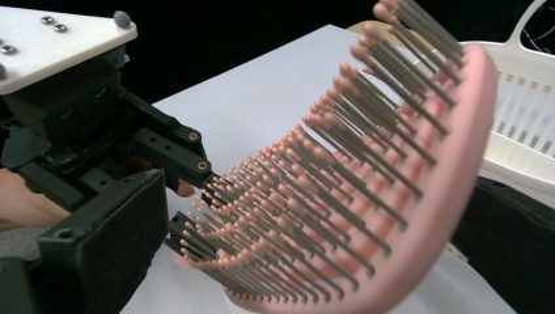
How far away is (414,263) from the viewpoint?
48 mm

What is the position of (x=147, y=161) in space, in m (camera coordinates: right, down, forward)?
(-0.081, 0.002, 0.177)

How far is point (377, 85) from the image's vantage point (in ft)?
1.23

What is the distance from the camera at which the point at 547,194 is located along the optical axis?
0.12 meters

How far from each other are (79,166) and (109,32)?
71 millimetres

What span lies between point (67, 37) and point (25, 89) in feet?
0.09

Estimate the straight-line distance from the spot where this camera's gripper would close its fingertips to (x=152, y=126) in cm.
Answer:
11.1

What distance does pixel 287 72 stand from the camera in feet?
1.48

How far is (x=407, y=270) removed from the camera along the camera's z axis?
0.160ft

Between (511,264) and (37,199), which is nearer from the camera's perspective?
(511,264)

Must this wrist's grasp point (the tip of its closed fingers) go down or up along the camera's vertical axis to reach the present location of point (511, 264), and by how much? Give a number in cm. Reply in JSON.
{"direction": "down", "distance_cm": 1.8}

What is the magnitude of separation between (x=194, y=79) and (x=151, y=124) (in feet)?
3.05

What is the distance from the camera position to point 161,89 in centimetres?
99.9

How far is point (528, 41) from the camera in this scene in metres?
1.12

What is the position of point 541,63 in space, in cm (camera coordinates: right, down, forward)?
(17.6, -6.3, 18.7)

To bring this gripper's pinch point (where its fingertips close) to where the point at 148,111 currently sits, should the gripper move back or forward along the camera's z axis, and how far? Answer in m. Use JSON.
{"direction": "forward", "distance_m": 0.061}

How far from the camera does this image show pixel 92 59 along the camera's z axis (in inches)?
5.31

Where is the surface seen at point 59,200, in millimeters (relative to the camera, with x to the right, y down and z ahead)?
(-107, 21, 139)

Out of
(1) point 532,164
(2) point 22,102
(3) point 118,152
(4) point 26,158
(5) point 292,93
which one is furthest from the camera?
(5) point 292,93

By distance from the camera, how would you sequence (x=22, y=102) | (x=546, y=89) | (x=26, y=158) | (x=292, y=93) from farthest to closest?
(x=292, y=93), (x=546, y=89), (x=26, y=158), (x=22, y=102)

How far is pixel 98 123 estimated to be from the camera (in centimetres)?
15.7

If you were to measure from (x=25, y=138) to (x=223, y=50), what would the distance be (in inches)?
38.33

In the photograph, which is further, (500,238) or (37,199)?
(37,199)

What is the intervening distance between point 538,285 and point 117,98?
0.18m

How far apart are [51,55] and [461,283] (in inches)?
10.35

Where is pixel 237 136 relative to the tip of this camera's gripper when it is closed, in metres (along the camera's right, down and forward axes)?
(-0.058, -0.035, 0.249)

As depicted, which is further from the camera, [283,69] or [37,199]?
[283,69]
